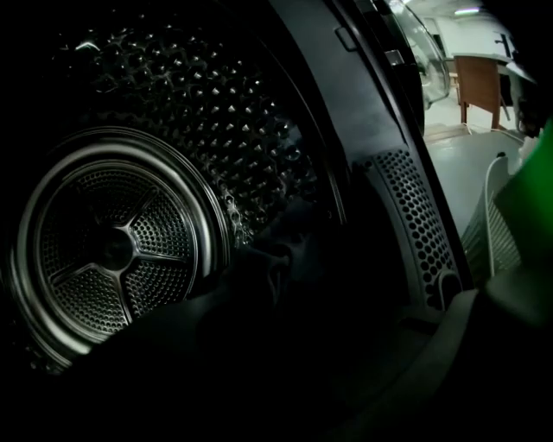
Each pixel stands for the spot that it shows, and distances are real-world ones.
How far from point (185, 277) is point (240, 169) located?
1.036 feet

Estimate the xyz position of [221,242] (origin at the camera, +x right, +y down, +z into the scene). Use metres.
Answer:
(-0.162, 0.065, 0.363)

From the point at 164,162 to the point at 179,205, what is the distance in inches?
4.84

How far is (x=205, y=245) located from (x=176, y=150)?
0.911 feet

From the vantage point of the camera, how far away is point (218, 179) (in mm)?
339

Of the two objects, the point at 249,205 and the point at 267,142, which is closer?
the point at 267,142

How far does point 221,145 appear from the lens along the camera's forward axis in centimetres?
27.0

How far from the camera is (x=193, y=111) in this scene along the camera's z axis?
20.3 centimetres

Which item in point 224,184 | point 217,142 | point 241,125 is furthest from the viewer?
point 224,184

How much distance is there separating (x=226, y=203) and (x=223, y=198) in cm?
1.9

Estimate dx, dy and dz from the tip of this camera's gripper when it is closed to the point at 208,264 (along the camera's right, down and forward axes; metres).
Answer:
(-0.200, 0.073, 0.223)

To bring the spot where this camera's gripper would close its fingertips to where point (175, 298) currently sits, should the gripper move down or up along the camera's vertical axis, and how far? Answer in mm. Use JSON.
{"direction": "down", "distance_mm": 144}

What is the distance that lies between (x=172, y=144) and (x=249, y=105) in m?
0.236

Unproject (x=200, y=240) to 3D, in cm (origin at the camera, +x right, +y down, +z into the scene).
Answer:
(-22.0, 5.9, 34.0)

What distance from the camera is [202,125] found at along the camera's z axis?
0.764 feet

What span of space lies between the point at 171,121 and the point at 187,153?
0.094 m

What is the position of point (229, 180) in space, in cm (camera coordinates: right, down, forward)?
(-12.8, -10.6, 33.2)

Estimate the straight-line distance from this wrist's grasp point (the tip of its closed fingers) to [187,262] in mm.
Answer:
319

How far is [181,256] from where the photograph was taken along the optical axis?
29.2cm

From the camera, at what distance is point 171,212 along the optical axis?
29.5 cm

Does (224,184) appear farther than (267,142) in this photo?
Yes

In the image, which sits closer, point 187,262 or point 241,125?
point 241,125

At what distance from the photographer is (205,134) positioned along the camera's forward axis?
0.821 feet

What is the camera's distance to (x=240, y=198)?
34.5 centimetres

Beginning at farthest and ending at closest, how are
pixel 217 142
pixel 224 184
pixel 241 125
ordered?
pixel 224 184 → pixel 217 142 → pixel 241 125

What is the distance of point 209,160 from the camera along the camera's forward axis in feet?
1.004
